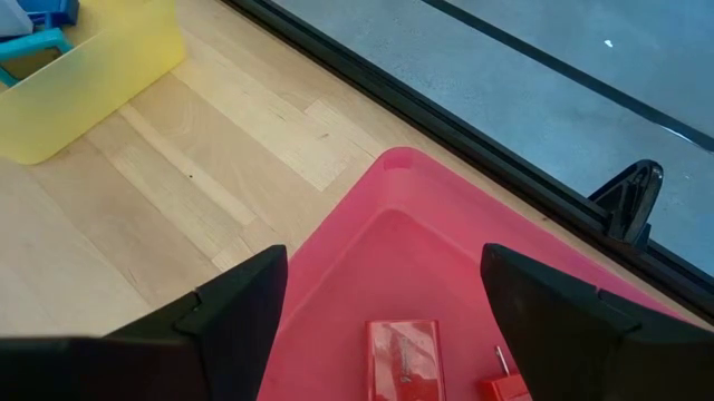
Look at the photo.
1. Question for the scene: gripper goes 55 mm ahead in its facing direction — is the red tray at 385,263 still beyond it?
Yep
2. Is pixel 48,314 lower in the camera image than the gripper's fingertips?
Yep.
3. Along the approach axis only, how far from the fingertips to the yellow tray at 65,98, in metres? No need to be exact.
The yellow tray at 65,98 is 0.19 m ahead.
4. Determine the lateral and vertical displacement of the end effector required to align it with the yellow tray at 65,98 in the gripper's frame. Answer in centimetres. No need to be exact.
Go 23 cm left and 3 cm up.
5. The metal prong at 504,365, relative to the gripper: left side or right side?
right
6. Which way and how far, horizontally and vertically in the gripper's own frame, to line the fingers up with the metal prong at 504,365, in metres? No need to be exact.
It's 0.09 m right and 0.13 m down.
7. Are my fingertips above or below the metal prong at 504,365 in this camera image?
The fingertips appear above the metal prong at 504,365 in the camera image.
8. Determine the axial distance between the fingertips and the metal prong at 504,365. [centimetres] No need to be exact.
Roughly 9 cm ahead of the tips.
